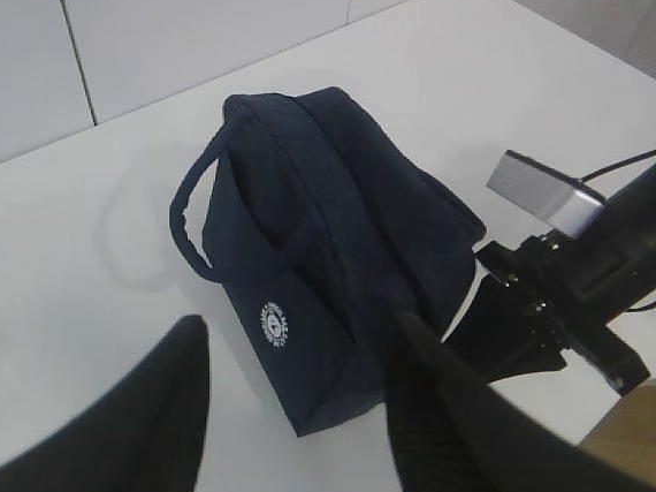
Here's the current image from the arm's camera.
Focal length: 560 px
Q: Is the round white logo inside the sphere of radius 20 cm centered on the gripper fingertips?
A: No.
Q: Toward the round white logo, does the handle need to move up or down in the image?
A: down
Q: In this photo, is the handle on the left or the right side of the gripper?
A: right
